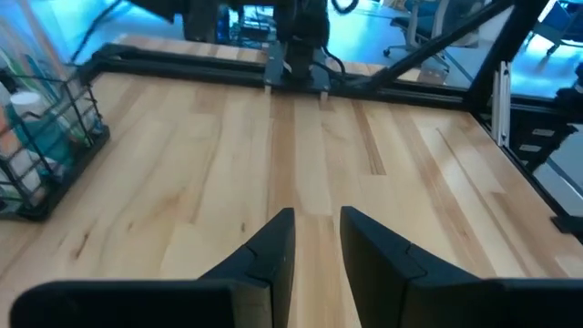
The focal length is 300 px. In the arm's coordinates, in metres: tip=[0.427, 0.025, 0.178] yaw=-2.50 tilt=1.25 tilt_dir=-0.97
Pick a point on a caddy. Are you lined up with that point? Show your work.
Caddy: at (45, 158)
Where the gripper would land, going straight down: below the image
Gap right in the image: about -0.250 m
Gap up in the image: about 0.162 m
Image right, in the arm's axes = (cos(yaw), sin(yaw)) = (cos(-2.50), sin(-2.50)) = (-0.801, -0.598)
Image up, in the arm's axes = (-sin(yaw), cos(yaw)) = (0.598, -0.801)
Move = gap right * image right + gap up * image up = -0.250 * (-0.801, -0.598) + 0.162 * (0.598, -0.801) = (0.297, 0.020) m
Goal = tip + move = (0.427, 0.025) + (0.297, 0.020) = (0.724, 0.045) m
Distance to move = sqrt(0.297^2 + 0.020^2) = 0.298 m
Lined up (within 0.02 m)? 0.298 >= 0.02, so no
